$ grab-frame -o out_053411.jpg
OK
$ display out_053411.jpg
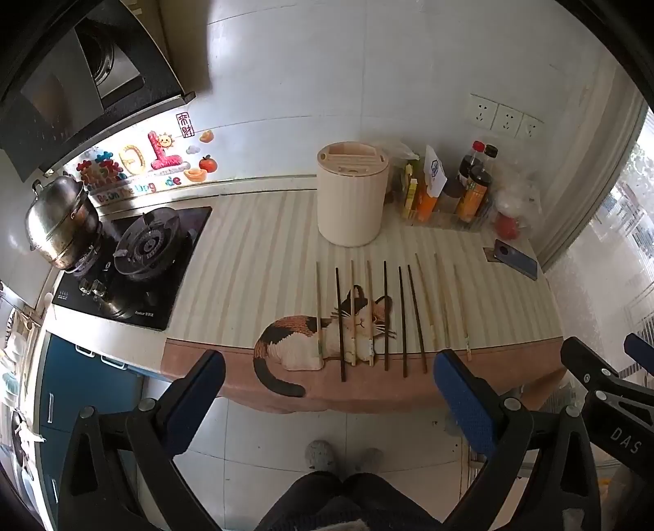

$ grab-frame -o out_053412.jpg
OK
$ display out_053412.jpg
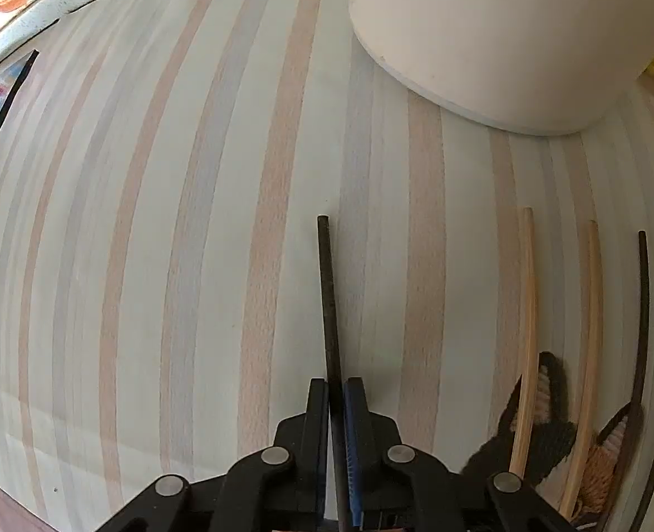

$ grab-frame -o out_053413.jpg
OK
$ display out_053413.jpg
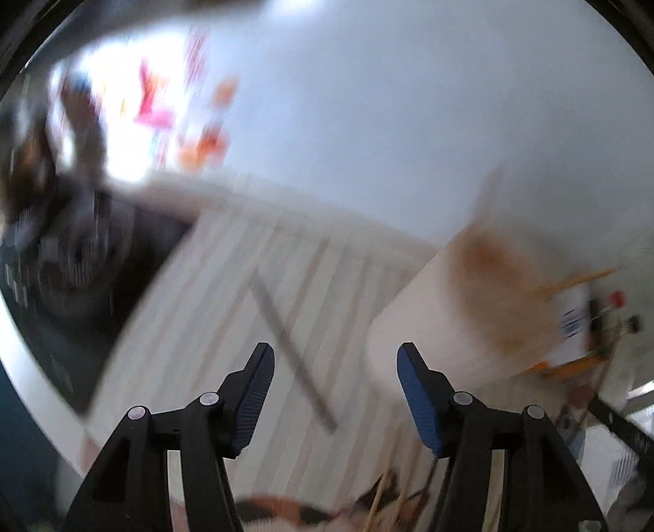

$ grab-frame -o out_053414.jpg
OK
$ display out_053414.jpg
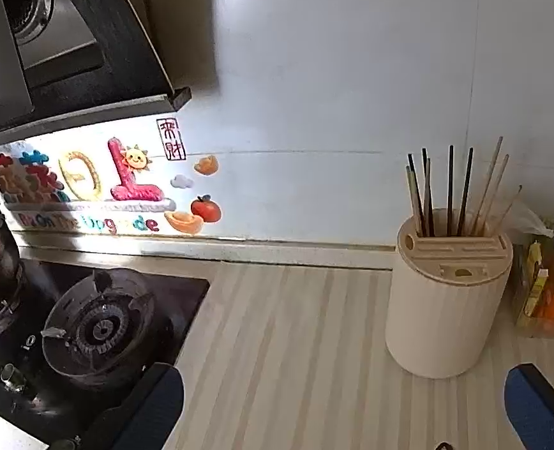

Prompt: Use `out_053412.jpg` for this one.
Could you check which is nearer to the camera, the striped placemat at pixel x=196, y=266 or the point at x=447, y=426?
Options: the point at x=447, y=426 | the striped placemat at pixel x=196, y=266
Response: the point at x=447, y=426

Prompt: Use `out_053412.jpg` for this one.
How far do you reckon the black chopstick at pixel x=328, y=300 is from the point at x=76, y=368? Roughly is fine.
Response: 6 inches.

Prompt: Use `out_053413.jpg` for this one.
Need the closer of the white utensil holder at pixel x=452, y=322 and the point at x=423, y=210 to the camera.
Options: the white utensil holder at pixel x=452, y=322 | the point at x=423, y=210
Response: the white utensil holder at pixel x=452, y=322

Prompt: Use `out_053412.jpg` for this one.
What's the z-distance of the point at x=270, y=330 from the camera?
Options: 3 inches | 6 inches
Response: 6 inches

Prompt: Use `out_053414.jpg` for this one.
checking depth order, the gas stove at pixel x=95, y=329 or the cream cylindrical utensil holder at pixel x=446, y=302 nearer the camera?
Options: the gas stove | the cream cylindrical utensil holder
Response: the cream cylindrical utensil holder

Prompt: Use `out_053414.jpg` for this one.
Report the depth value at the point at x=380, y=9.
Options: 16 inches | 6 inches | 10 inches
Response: 16 inches

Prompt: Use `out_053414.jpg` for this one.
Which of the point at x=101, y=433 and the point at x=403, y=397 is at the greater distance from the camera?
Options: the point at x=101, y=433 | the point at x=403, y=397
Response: the point at x=403, y=397

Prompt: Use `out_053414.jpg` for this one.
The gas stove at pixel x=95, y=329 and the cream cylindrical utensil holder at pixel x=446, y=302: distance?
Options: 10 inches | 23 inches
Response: 23 inches

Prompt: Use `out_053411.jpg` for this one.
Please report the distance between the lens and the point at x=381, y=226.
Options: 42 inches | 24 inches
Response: 24 inches

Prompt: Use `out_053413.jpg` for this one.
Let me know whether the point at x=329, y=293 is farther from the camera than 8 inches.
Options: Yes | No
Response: Yes

